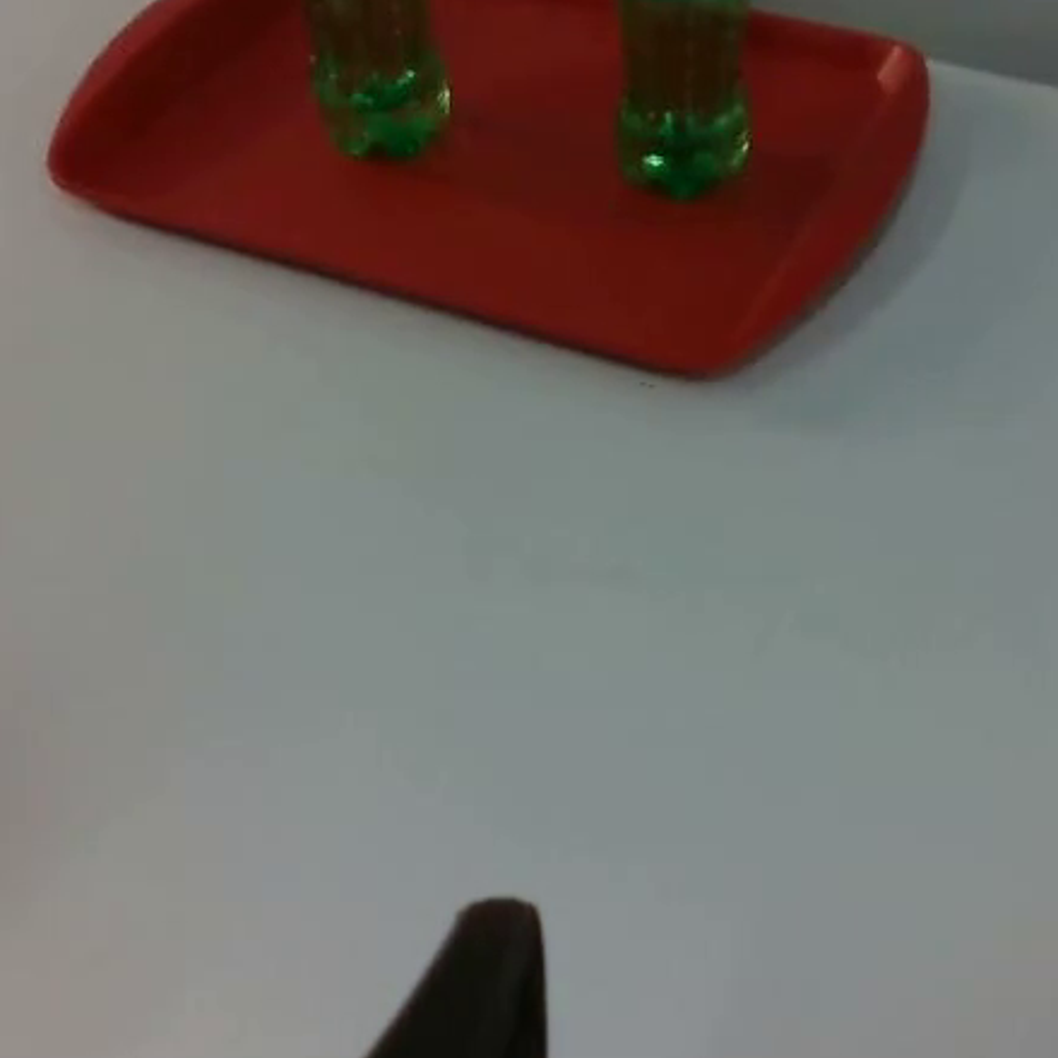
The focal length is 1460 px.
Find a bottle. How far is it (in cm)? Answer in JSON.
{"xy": [686, 133], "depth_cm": 63.9}
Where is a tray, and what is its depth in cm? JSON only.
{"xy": [515, 224], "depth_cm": 64.8}
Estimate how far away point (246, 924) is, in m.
0.434
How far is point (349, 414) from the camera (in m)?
0.578
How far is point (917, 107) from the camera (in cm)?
67.5
